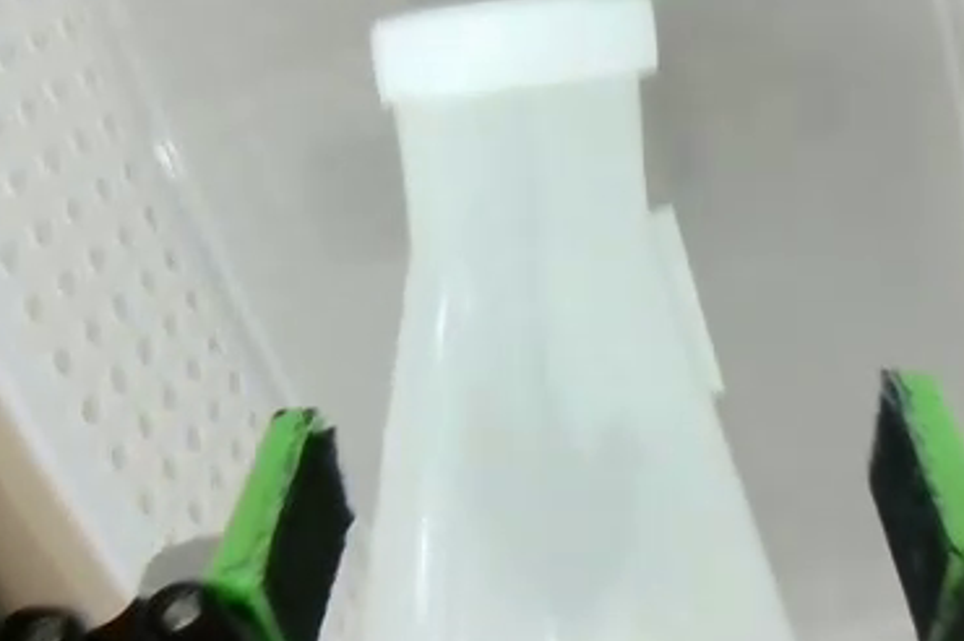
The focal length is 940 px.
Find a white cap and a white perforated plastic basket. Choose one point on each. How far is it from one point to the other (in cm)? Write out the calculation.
White cap: at (584, 35), depth ≈ 15.8 cm
White perforated plastic basket: at (105, 1), depth ≈ 20.2 cm
Gap in the image plane ≈ 11.7 cm
Depth gap = 20.2 - 15.8 = 4.4 cm
Total distance = √(gap in the image plane² + depth gap²) = √(11.7² + 4.4²) = 12.5 cm
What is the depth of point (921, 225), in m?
0.213
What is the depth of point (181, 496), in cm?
19.2
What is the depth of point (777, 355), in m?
0.227
